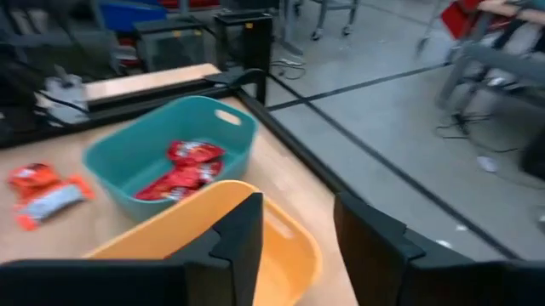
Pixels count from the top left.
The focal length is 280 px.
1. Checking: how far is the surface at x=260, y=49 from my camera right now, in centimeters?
Its depth is about 256.0 cm.
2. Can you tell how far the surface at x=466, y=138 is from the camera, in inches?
Roughly 82.1 in.
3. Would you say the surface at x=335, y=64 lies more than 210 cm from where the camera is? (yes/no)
yes
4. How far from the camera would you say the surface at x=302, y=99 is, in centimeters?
It's 240.3 cm away.
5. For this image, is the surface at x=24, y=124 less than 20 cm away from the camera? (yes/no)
no
